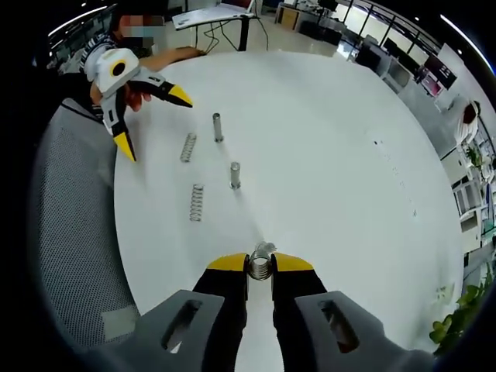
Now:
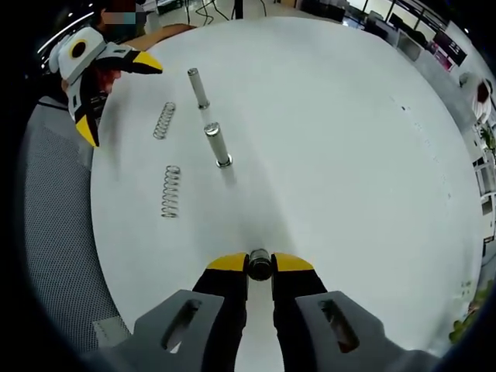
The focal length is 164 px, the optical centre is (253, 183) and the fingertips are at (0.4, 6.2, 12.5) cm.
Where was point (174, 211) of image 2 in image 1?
[199, 216]
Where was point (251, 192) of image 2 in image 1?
[256, 209]
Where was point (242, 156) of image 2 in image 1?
[247, 182]
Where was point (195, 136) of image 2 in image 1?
[213, 162]
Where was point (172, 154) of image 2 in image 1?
[195, 175]
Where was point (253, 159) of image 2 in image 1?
[255, 184]
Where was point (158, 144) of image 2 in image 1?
[183, 166]
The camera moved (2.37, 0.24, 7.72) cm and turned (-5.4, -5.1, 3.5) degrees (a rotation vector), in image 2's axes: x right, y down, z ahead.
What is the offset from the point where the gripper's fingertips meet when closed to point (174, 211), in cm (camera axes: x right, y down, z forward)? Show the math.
Same point in image 1: (199, 216)
Lens distortion: too large to triangulate
Depth ≈ 14.8 cm
Right of the camera ≈ -7.9 cm
Down from the camera ≈ 2.8 cm
From the fingertips = (right, down, depth) − fingertips = (-7.9, 2.8, 14.8) − (0.4, 6.2, 12.5) = (-8.3, -3.4, 2.3) cm
Would the fingertips close on that exact spot? no
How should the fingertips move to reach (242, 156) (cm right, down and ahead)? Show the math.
Same point in image 1: (247, 182)
Lens distortion: small
Without the rotation = (247, 182) rotated by (5.4, 5.1, -3.5) degrees = (261, 166)
Shift in x = 261 − 242 = 19 px
Pixels from centre = 261 − 253 = 8 px
Depth = (focal length × move right − pixels from centre × move ahead) / shift = (164 × 2.37 − 8 × 7.72) / 19 = (388.68 − 61.76) / 19 = 326.92 / 19 = 17.2 cm
Right of the camera = (x − centre x) × depth / focal length = (242 − 253) × 17.2 / 164 = -1.2 cm
Down from the camera = (y − centre y) × depth / focal length = (156 − 183) × 17.2 / 164 = -2.8 cm
From the fingertips = (right, down, depth) − fingertips = (-1.2, -2.8, 17.2) − (0.4, 6.2, 12.5) = (-1.6, -9.0, 4.7) cm
Would the fingertips close on that exact spot? no
